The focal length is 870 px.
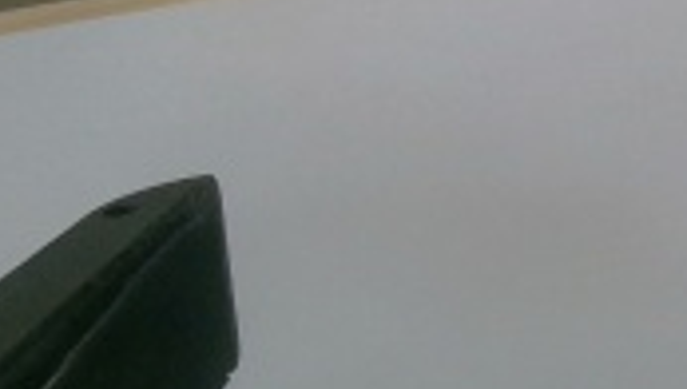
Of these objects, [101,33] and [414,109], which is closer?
[414,109]

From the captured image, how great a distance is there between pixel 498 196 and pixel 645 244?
1.98 inches

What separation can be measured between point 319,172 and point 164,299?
20.9cm

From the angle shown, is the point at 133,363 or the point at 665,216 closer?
the point at 133,363

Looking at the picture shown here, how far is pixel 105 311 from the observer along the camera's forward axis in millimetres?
79

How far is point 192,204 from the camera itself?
93 mm

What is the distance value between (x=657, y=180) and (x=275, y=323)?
125 mm

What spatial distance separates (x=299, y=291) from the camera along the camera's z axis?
0.247 metres

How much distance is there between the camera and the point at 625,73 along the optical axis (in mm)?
325

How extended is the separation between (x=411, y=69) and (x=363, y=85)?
2.1 centimetres

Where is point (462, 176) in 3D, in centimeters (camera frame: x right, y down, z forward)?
(3.9, -0.6, 28.2)

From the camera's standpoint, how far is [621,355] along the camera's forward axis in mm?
208

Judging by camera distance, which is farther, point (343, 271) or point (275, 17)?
point (275, 17)

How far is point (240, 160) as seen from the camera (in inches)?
12.11

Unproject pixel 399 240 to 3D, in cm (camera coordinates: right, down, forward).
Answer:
(1.7, 1.3, 26.0)

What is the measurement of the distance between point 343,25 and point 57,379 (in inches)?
13.00

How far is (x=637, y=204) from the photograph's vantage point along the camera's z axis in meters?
0.255

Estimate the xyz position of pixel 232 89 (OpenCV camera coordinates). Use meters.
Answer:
(-0.041, -0.041, 0.352)

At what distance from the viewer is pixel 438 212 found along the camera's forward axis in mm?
268

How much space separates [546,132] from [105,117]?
0.534 ft

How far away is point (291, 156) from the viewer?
12.00 inches

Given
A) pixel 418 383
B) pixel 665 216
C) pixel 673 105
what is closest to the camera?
pixel 418 383

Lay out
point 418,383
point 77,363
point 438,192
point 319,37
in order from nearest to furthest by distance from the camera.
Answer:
point 77,363, point 418,383, point 438,192, point 319,37
